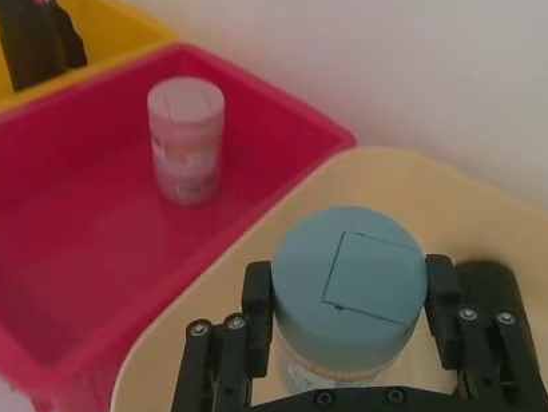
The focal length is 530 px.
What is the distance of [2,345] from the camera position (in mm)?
236

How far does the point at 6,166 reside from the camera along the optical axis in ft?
1.146

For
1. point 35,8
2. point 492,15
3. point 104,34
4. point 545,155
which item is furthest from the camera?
point 104,34

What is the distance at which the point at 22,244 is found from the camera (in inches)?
13.93

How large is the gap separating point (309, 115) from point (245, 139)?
0.069 meters

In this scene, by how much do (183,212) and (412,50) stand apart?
199mm

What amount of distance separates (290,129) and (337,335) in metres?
0.241

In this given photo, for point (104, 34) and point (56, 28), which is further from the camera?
point (104, 34)

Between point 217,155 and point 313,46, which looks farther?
point 313,46

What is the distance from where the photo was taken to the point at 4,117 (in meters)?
0.336

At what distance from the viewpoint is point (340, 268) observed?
164 millimetres

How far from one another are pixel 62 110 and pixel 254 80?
13.2cm

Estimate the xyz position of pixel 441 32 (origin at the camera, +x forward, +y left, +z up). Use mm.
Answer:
(338, -113, 117)

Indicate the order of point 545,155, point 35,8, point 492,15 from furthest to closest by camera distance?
point 35,8 > point 545,155 > point 492,15

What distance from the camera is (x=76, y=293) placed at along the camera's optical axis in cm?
33.4

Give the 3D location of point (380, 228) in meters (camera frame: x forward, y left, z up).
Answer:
(0.172, -0.035, -0.007)

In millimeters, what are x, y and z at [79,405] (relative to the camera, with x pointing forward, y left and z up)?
(257, 88, -91)

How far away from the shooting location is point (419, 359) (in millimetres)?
311

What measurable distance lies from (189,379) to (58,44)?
0.357 metres

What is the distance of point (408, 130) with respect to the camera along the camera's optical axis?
395 mm

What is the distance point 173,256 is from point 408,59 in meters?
0.213

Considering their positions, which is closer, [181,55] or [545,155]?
[545,155]

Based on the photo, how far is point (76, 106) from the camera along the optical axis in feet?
1.201
